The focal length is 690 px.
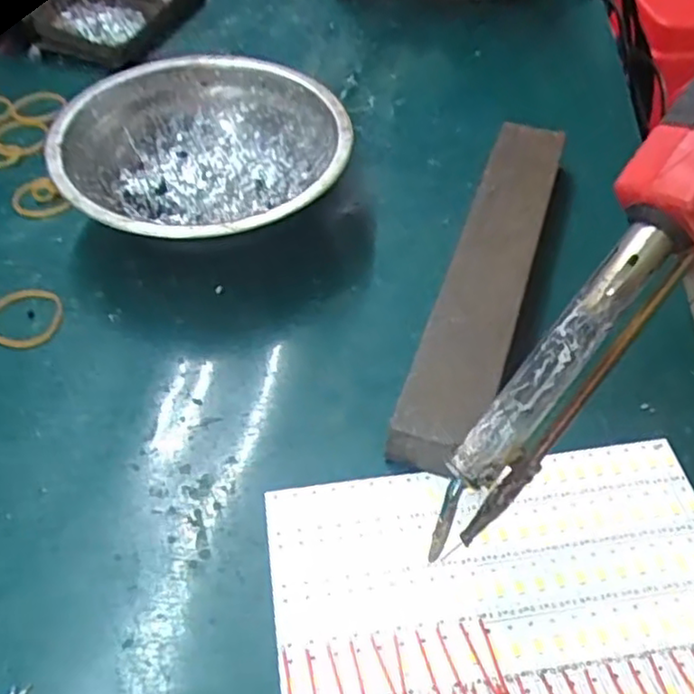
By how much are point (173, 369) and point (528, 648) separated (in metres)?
0.157

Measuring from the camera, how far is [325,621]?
20.5cm

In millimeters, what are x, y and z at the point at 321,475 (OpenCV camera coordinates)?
(-9, 45, 239)

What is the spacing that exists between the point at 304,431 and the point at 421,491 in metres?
0.047

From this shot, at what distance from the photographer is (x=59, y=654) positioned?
0.199 metres

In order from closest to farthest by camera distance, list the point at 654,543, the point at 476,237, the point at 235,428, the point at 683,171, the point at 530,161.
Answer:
1. the point at 683,171
2. the point at 654,543
3. the point at 235,428
4. the point at 476,237
5. the point at 530,161

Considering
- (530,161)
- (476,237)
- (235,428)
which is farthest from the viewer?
(530,161)

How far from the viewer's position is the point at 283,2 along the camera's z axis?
484 mm

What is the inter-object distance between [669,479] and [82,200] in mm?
237

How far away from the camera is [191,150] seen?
1.115 feet

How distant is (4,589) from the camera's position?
21.0 centimetres

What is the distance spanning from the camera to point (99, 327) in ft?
0.913

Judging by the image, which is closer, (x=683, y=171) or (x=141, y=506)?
(x=683, y=171)

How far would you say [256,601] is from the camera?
0.689 feet

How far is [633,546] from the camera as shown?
0.220 metres

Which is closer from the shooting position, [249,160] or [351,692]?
[351,692]

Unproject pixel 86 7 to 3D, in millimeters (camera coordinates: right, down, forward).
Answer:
(-161, -210, 426)

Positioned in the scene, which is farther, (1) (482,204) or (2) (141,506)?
(1) (482,204)

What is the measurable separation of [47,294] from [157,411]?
0.082 metres

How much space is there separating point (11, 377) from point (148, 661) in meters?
0.124

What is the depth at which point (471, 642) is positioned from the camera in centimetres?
20.2

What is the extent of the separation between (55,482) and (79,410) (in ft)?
0.095

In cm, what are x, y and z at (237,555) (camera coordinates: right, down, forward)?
(-3.5, 6.6, 21.9)
